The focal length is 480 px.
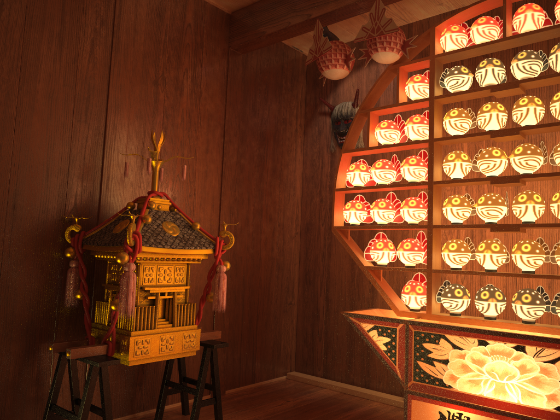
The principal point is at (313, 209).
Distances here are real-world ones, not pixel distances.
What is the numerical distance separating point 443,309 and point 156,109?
6.91 ft

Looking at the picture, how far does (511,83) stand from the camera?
7.34ft

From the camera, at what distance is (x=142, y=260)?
2174 millimetres

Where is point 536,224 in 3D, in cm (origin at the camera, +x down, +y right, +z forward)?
(6, 97, 211)

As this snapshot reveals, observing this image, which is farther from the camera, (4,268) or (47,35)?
(47,35)

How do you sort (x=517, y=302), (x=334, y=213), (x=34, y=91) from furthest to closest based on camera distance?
(x=334, y=213), (x=34, y=91), (x=517, y=302)

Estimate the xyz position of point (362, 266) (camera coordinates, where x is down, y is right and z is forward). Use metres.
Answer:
(0.31, 0.27, 2.65)

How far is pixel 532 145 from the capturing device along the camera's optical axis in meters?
2.18

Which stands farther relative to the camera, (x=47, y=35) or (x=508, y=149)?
(x=508, y=149)

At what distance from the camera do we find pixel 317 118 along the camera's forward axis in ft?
12.4

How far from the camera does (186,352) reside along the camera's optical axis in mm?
2344

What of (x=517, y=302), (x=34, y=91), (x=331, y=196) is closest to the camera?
(x=517, y=302)

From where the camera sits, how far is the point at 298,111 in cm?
381

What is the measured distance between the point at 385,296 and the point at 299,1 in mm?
1792

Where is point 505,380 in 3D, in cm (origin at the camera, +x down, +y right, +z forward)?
(71, 79, 201)

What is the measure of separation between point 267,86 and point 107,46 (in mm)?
1225

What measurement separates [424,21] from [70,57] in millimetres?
2202

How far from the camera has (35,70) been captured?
230cm

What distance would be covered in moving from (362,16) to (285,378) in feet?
8.63

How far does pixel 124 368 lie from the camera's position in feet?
8.55

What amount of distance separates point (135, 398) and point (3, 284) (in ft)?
3.11

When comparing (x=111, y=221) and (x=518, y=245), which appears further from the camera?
(x=111, y=221)

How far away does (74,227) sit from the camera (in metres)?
2.37
